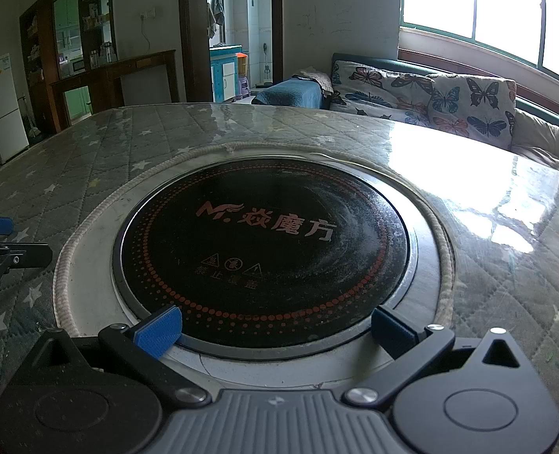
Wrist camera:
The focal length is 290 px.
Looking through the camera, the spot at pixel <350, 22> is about 59 in away.
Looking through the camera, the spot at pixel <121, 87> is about 86 in away.
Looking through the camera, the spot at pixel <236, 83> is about 126 in away.
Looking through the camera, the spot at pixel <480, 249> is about 7 in away.
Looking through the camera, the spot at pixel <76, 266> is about 7 in away.
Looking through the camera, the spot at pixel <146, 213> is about 9 in away.
